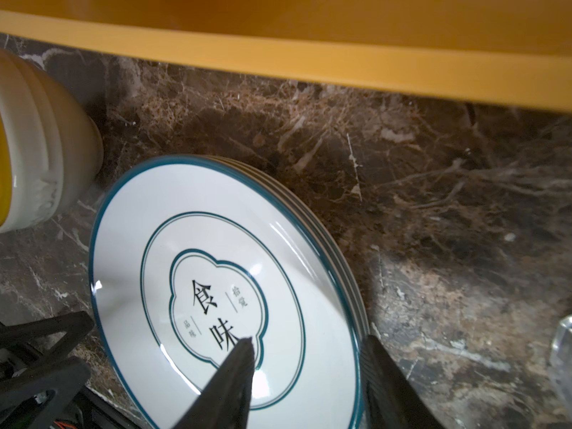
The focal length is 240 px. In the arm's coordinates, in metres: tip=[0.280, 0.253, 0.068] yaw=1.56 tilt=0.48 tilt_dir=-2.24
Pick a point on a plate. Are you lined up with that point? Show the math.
Plate: at (211, 269)
Where the gripper would land: (324, 315)
Offset right in the image ~ -0.080 m
Offset up in the image ~ 0.005 m
Image right, in the arm's axes = (cos(yaw), sin(yaw)) = (cos(1.56), sin(1.56)) = (0.011, 1.000)
Image up, in the arm's axes = (-sin(yaw), cos(yaw)) = (-1.000, 0.011)
Move = offset right * image right + offset up * image up = -0.080 * (0.011, 1.000) + 0.005 * (-1.000, 0.011) = (-0.006, -0.080) m
Goal = tip + move = (0.280, 0.253) + (-0.006, -0.080) = (0.274, 0.173) m
Distance to move = sqrt((-0.006)**2 + (-0.080)**2) = 0.080 m
Lined up (within 0.02 m)? 0.080 >= 0.02, so no
